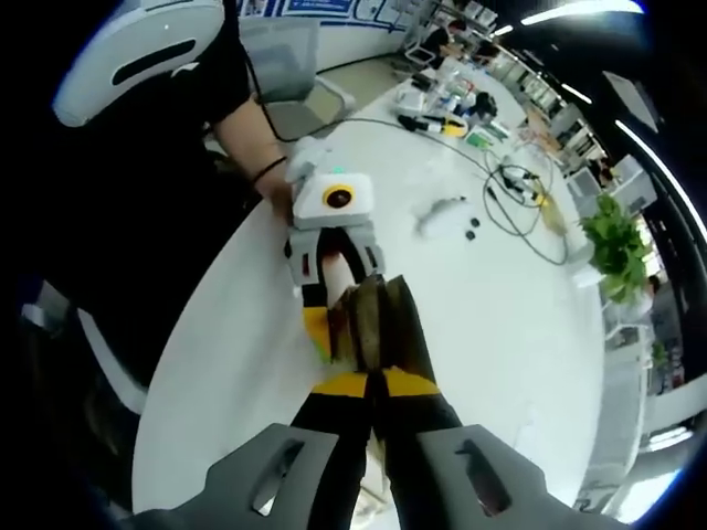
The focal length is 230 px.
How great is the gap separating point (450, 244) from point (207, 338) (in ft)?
1.344

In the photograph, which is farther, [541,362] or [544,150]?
[544,150]

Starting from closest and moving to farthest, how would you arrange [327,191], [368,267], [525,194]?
[327,191] → [368,267] → [525,194]

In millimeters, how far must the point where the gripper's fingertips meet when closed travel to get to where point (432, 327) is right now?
220

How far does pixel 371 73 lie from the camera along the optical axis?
2.722m

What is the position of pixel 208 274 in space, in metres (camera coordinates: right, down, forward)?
(-0.209, 0.011, 0.246)

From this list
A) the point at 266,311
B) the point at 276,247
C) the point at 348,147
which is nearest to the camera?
the point at 266,311

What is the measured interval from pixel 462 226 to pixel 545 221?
1.547 feet

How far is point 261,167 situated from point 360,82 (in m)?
3.146

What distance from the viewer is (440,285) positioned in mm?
366

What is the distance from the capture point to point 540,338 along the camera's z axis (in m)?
0.414

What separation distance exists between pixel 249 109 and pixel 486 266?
20.85 inches

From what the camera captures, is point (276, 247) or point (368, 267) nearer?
point (368, 267)

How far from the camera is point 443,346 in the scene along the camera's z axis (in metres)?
0.324

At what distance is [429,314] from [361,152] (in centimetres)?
33.4

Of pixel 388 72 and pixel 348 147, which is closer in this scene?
pixel 348 147

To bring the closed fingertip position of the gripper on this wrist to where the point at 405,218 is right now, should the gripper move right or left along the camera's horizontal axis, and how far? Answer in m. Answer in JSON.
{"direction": "right", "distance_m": 0.048}

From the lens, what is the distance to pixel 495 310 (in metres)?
0.391

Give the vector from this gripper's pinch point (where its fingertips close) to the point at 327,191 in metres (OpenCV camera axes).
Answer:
(-0.049, -0.118, 0.061)

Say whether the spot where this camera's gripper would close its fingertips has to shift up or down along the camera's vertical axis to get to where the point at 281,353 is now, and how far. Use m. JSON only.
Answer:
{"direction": "down", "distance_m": 0.047}

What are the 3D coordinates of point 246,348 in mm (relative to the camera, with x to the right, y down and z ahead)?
(-145, 96, 232)

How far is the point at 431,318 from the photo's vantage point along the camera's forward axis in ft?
1.099

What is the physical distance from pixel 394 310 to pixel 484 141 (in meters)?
0.750

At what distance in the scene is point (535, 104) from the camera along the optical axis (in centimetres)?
332.1

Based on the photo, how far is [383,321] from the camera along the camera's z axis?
4.82 inches

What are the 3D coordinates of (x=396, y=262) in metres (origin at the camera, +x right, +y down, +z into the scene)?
(0.036, -0.005, 0.354)

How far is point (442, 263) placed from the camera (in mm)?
387
